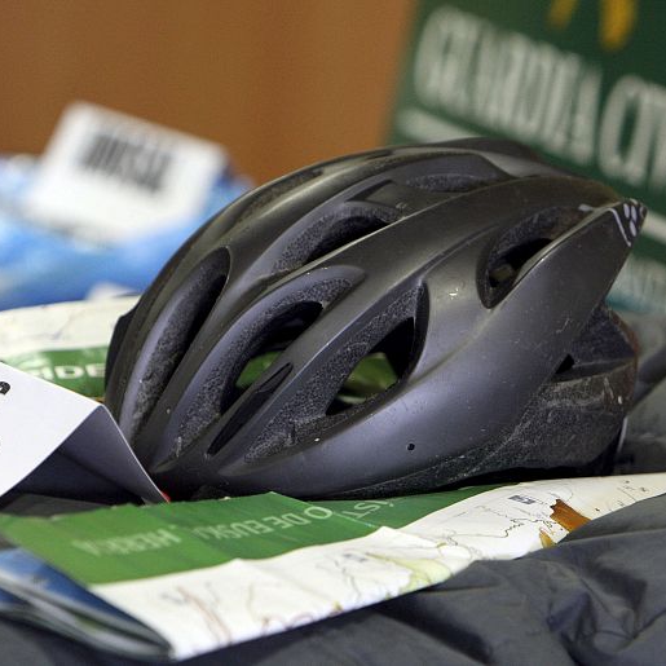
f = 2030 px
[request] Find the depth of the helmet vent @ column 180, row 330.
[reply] The distance between the lens and the helmet vent @ column 180, row 330 is 940 mm.
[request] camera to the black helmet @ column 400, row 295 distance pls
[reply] In this image, the depth of the black helmet @ column 400, row 295 is roughly 891 mm.
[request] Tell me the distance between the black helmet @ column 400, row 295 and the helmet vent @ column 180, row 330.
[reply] Between the black helmet @ column 400, row 295 and the helmet vent @ column 180, row 330, the distance is 111 mm.
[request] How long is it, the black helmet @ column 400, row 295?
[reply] The actual length of the black helmet @ column 400, row 295 is close to 236 mm.
